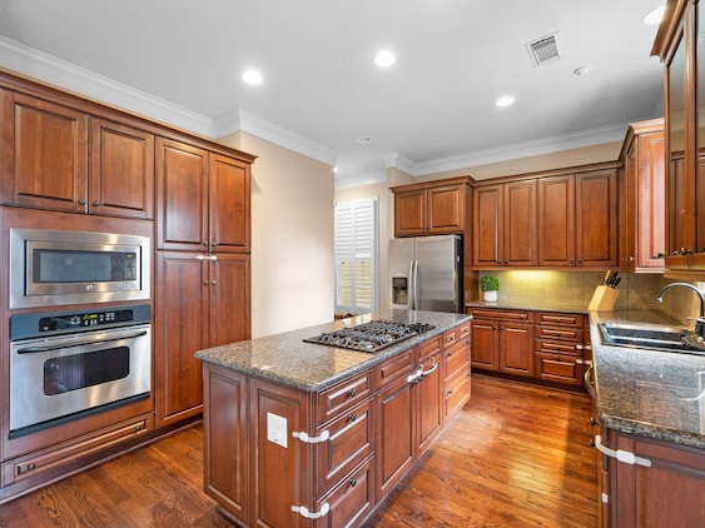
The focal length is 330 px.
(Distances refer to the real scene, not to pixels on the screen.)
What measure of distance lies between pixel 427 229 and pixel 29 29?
161 inches

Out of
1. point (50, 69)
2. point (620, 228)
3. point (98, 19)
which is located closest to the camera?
point (98, 19)

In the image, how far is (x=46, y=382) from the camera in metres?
2.06

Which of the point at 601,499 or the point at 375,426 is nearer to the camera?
the point at 601,499

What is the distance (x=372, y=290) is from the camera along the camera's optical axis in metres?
5.44

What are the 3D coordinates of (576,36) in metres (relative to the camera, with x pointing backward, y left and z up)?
(-2.27, -1.55, 1.57)

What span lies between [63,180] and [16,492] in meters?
1.91

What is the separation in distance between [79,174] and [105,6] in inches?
40.1

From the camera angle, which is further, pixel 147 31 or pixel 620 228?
pixel 620 228

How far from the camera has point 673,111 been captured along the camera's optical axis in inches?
59.5

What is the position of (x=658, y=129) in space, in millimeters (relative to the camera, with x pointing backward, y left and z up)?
(-2471, -2311, 1016)

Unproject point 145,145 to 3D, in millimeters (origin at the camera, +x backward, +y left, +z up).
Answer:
(-2526, 1542, 883)

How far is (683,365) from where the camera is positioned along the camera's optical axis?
160cm

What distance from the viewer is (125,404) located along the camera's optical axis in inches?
94.1

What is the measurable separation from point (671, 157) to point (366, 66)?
6.85 feet

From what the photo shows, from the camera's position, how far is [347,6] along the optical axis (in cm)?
204

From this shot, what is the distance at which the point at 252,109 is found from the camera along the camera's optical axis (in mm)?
3390

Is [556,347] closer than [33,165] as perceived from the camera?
No

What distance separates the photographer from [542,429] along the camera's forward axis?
279 cm

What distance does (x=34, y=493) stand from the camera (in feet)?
6.85

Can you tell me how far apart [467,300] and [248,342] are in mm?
3078

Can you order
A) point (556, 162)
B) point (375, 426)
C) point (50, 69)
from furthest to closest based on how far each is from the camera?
point (556, 162) > point (50, 69) > point (375, 426)

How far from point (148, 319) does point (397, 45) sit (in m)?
2.71
